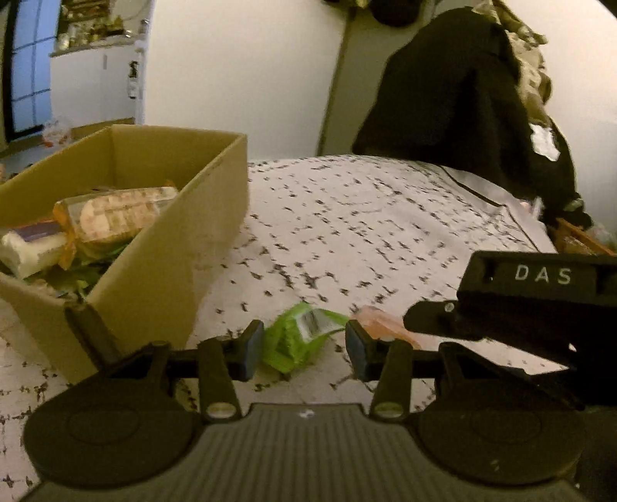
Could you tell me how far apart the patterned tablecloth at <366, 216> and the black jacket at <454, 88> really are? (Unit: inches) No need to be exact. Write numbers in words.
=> Eleven inches
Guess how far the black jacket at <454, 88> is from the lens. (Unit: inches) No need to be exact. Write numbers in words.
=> Fourteen inches
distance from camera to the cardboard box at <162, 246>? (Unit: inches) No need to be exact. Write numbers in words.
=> Four inches
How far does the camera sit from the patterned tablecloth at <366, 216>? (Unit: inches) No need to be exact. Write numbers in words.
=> Twelve inches
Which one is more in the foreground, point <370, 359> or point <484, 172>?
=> Point <370, 359>
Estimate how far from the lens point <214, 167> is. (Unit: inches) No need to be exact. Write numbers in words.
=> Six inches
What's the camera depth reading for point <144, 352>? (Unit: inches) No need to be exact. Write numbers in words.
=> Three inches
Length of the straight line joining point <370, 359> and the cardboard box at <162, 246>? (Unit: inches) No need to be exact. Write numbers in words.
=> Four inches
